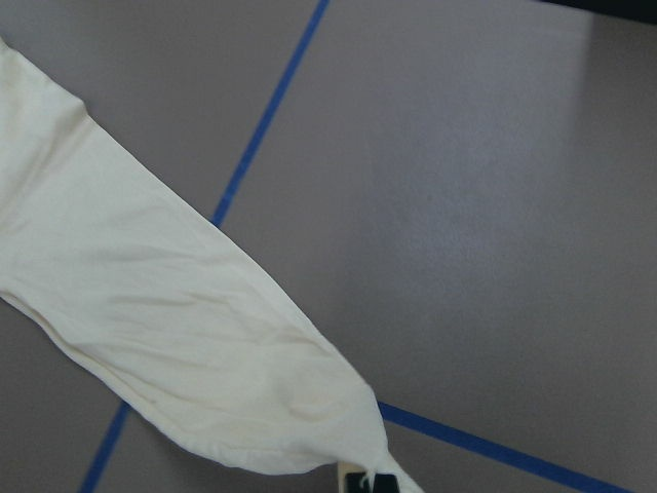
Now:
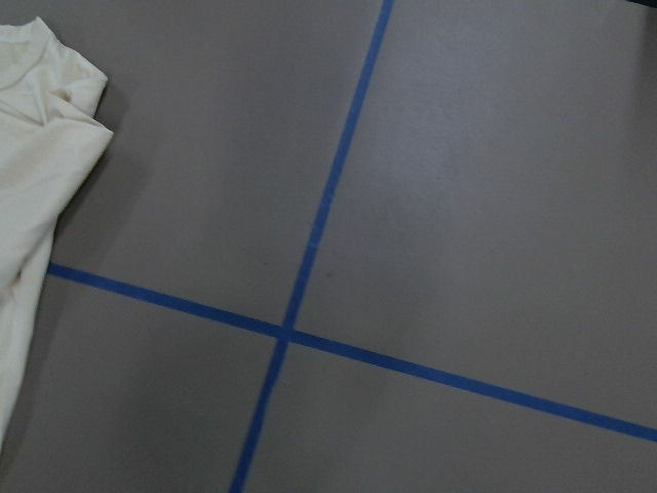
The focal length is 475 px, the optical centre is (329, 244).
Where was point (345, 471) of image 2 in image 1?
out of view
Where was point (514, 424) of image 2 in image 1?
out of view
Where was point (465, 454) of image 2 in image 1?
out of view
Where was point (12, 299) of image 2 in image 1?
out of view
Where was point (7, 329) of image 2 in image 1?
out of view
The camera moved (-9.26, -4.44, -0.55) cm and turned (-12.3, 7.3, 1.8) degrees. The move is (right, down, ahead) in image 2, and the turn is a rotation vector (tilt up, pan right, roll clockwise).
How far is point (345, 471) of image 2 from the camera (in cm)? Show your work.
In image 1: out of view, so can't triangulate
Depth ≈ 36.8 cm
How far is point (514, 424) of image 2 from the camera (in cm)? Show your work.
In image 1: out of view, so can't triangulate
Depth ≈ 38.0 cm
